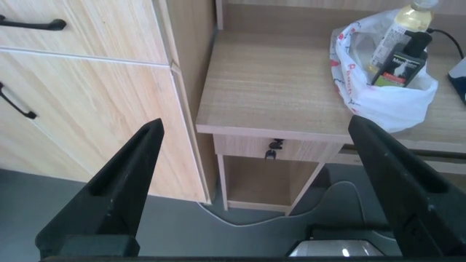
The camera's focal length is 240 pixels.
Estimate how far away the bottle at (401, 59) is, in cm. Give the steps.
Physical size ≈ 6.3 cm
Opposite edges: (391, 52), (418, 71)
Size in pixels = √((418 − 391)² + (71 − 52)²) = 33 px
Distance = focal length × physical size ÷ size in pixels = 240 × 6.3 ÷ 33 = 45.8 cm
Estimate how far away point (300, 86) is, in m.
0.55
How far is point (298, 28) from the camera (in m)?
0.68
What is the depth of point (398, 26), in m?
0.48
